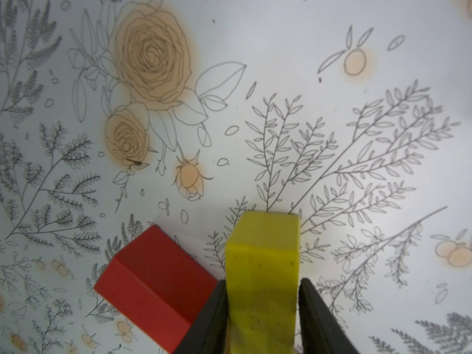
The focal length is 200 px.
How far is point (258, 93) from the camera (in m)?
0.09
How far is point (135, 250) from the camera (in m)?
0.10
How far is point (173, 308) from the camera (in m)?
0.09
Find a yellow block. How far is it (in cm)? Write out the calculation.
Location: (264, 245)
Edges: (226, 282), (297, 283)
Apparent span = sqrt((297 - 226)^2 + (283 - 282)^2) = 71 px
Physical span: about 2.9 cm
Distance from the camera = focal length * physical span / apparent span = 200 * 2.9 / 71 = 8.2 cm
